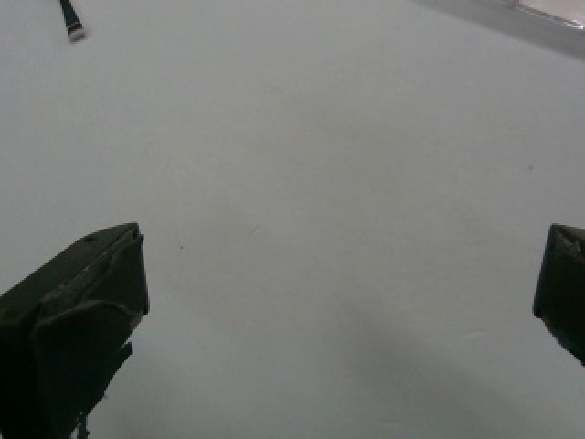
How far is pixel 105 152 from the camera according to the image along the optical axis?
201mm

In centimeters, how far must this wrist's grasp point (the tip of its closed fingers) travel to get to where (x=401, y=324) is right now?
6.0

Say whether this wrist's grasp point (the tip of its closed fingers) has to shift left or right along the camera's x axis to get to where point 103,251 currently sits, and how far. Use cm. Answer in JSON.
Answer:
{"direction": "left", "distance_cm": 4.8}

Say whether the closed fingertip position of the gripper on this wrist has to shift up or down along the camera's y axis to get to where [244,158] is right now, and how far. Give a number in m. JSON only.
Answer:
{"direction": "up", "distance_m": 0.036}

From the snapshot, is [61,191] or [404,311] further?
[61,191]

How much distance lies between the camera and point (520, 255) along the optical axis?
0.521ft

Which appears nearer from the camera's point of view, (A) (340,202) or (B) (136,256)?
(B) (136,256)

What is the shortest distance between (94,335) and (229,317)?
9.0cm

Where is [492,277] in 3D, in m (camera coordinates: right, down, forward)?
(0.080, 0.023, 0.156)

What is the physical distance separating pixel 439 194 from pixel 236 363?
0.110 m

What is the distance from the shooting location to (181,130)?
204 mm

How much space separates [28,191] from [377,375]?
18.1 cm

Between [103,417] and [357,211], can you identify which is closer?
[103,417]

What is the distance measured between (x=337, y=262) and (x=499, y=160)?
0.090 metres

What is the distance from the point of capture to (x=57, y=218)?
0.609 feet

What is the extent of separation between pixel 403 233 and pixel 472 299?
37 millimetres

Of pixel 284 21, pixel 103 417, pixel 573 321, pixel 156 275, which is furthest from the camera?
pixel 284 21

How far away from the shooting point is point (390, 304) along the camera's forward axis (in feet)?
0.507

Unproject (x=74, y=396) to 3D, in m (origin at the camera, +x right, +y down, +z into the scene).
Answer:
(-0.036, 0.029, 0.066)

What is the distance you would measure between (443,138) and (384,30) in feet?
0.266

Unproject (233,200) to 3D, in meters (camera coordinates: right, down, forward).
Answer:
(-0.027, -0.009, 0.182)

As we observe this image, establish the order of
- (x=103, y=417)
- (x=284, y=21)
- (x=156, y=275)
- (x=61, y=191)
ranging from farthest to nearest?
1. (x=284, y=21)
2. (x=61, y=191)
3. (x=156, y=275)
4. (x=103, y=417)

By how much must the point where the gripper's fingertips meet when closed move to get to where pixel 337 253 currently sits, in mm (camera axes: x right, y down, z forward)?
(8, 8, 54)

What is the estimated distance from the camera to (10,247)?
0.181 metres

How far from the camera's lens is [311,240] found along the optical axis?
17.0cm

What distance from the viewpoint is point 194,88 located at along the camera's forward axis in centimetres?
21.6

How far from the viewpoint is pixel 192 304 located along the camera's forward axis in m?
0.161
